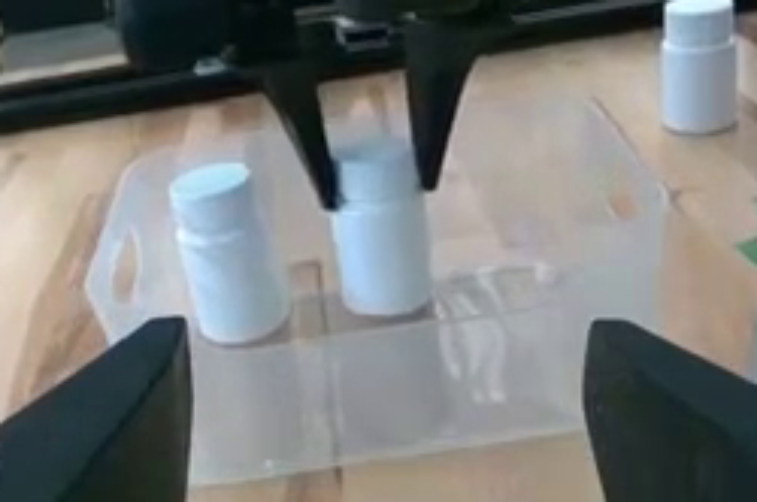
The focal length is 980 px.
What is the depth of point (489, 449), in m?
0.355
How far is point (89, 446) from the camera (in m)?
0.074
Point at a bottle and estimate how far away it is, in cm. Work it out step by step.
Position in the image: (237, 273)
Edges: (182, 265), (270, 243)
Span in pixels = √((270 − 182)² + (265 − 243)²) = 91 px
Physical span ≈ 3.9 cm
Depth = focal length × physical span ÷ span in pixels = 980 × 3.9 ÷ 91 = 42.0 cm
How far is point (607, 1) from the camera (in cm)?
86.7
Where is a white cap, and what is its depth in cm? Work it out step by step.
Position in the image: (376, 161)
Edges: (340, 174), (412, 164)
Span in pixels = √((412 − 340)² + (174 − 164)²) = 73 px
Physical span ≈ 3.0 cm
Depth = focal length × physical span ÷ span in pixels = 980 × 3.0 ÷ 73 = 40.3 cm
